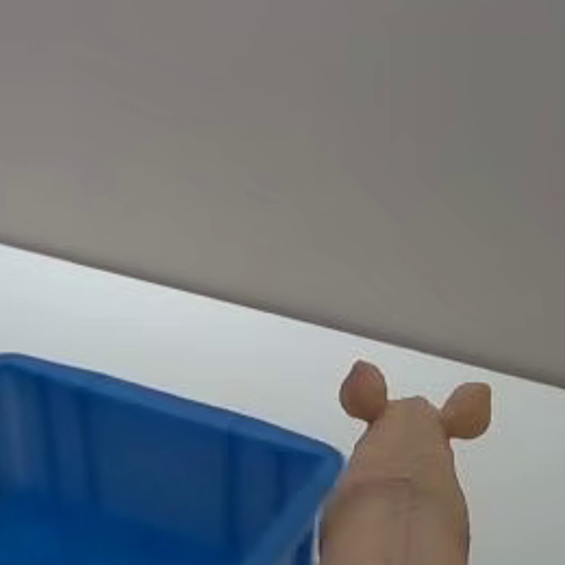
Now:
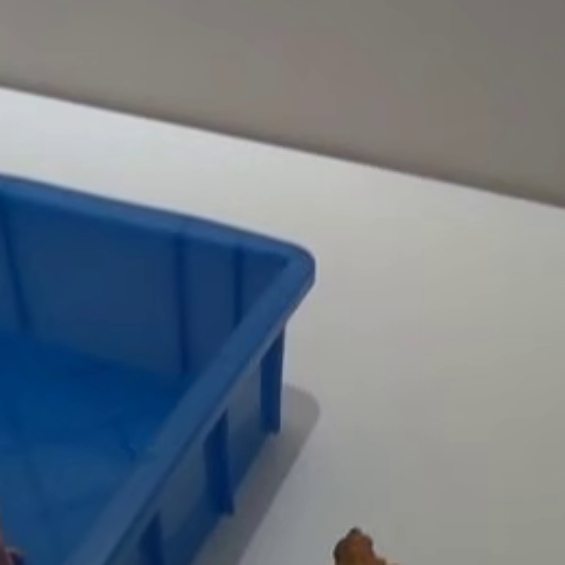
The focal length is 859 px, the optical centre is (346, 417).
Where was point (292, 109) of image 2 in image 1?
[342, 299]
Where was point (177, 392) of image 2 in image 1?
[221, 564]
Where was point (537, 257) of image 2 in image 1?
[559, 443]
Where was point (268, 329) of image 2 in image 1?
[300, 523]
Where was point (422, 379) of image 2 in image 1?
hidden
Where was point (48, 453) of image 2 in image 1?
out of view
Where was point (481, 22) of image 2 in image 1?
[511, 234]
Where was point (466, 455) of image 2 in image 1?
out of view
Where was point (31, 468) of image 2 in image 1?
out of view
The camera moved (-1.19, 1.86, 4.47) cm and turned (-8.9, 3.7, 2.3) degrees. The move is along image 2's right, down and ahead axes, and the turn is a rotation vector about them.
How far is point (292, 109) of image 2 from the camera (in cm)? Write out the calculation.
In image 1: (342, 299)
Lens distortion: small
With the camera's turn undone = (342, 299) rotated by (8.9, -3.7, -2.3) degrees = (278, 160)
Shift in y = 160 - 109 = 51 px
Pixels from centre = 160 - 417 = -257 px
Depth = (focal length * move down - pixels from centre * move ahead) / shift = (859 * 1.86 - (-257) * 4.47) / 51 = (1597.74 - (-1148.79)) / 51 = 2746.53 / 51 = 53.9 cm
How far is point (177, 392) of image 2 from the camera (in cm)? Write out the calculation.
In image 1: (221, 564)
Lens distortion: small
With the camera's turn undone = (221, 564) rotated by (8.9, -3.7, -2.3) degrees = (169, 436)
Shift in y = 436 - 392 = 44 px
Pixels from centre = 436 - 417 = 19 px
Depth = (focal length * move down - pixels from centre * move ahead) / shift = (859 * 1.86 - 19 * 4.47) / 44 = (1597.74 - 84.93) / 44 = 1512.81 / 44 = 34.4 cm
